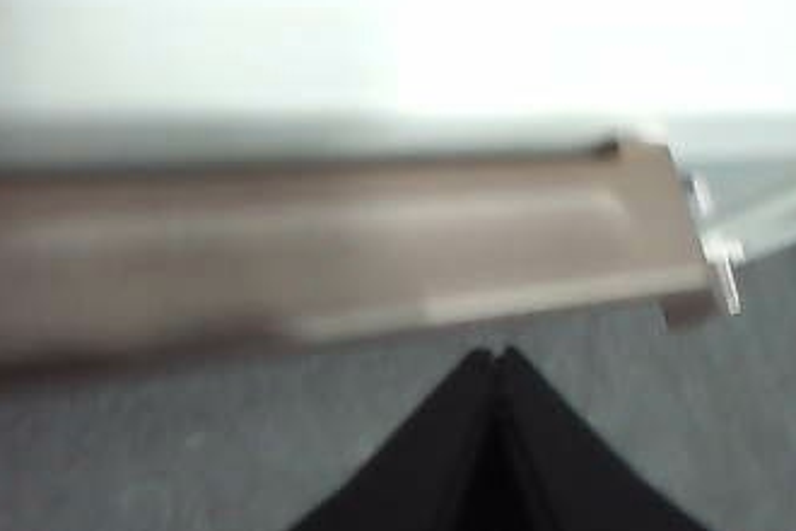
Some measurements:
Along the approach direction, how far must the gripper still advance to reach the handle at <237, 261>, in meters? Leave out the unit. 0.023
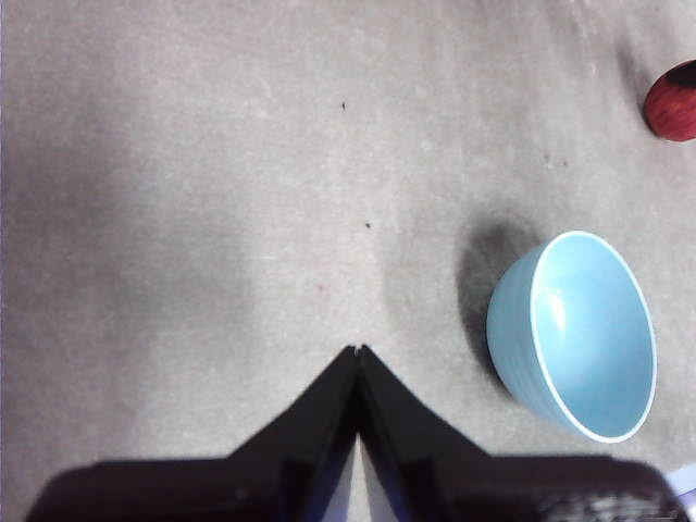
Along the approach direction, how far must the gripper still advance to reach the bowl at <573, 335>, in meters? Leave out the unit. 0.199
